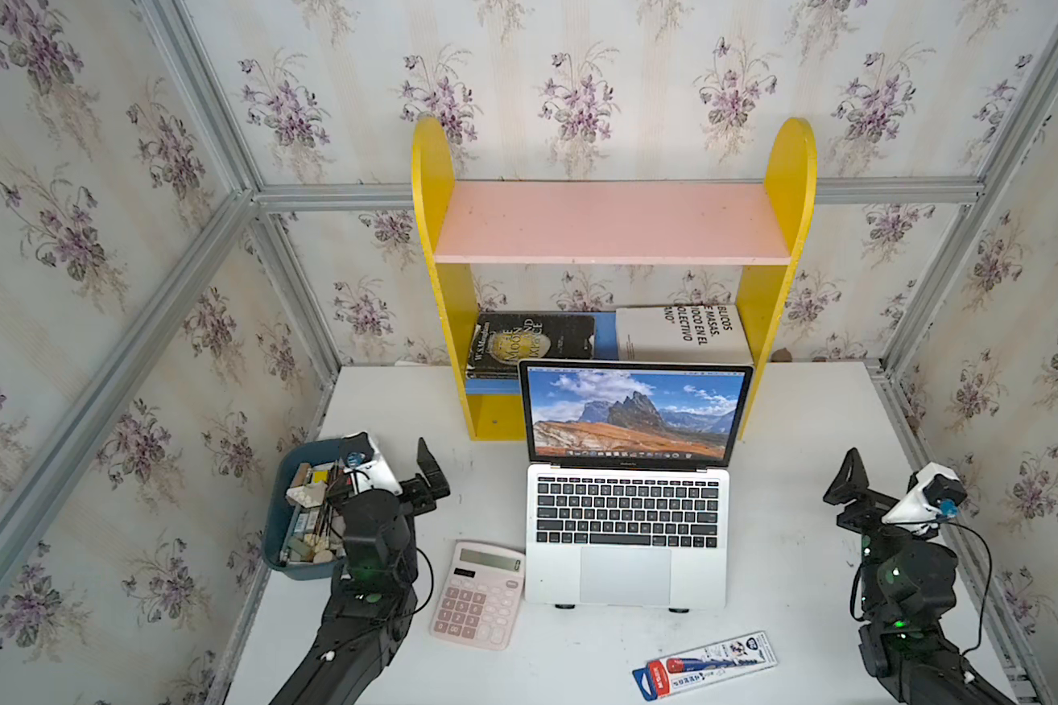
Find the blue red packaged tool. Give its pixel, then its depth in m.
(723, 660), 0.836 m
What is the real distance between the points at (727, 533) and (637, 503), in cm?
14.3
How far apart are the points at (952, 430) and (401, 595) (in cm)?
100.6
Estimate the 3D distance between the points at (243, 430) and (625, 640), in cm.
70.2
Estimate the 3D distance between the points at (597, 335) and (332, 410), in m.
0.543
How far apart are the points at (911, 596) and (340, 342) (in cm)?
110.7
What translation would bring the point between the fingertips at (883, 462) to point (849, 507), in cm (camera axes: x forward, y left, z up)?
-4.5, 6.5, -5.4
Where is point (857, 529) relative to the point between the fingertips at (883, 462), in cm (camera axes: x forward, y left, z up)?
-3.3, 5.0, -8.3
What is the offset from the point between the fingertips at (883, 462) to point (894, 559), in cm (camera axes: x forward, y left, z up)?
-15.4, 6.5, -9.4
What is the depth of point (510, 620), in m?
0.873
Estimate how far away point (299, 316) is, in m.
1.132
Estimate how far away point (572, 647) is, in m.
0.865
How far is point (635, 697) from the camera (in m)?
0.820
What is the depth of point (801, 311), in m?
1.201
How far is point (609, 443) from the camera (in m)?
0.855
